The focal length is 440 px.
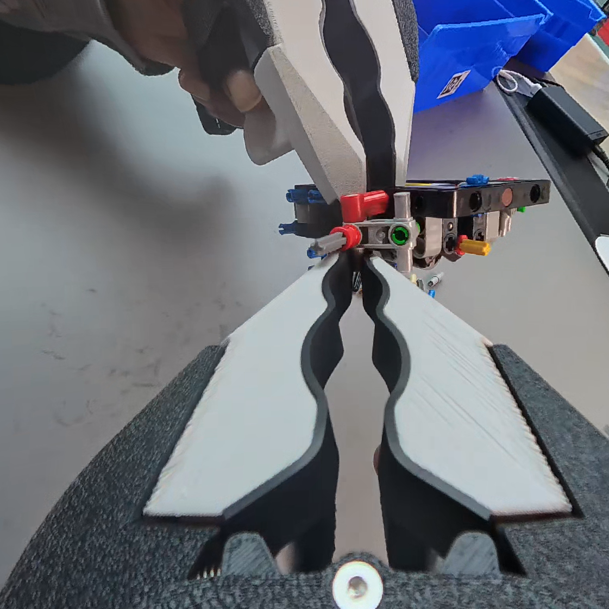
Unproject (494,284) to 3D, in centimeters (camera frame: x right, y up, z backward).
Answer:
(15.6, 1.7, -33.4)

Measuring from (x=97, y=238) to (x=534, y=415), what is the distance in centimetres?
22.9

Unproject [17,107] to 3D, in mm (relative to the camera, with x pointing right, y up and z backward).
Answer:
(-156, 111, -271)

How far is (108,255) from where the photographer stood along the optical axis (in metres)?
0.239

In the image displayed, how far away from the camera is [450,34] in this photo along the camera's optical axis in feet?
1.039

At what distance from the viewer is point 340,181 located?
0.145 metres

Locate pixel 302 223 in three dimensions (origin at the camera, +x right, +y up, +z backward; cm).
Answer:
(0.1, 3.5, -18.6)

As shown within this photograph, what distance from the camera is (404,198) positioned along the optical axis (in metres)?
0.132

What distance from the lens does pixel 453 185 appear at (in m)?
0.133

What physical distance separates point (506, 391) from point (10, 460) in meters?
0.182

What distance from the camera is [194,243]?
261 millimetres

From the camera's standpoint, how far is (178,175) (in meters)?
0.284

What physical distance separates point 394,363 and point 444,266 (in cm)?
24.7

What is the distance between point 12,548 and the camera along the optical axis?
0.547 feet

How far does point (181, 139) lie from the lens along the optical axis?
0.992 feet
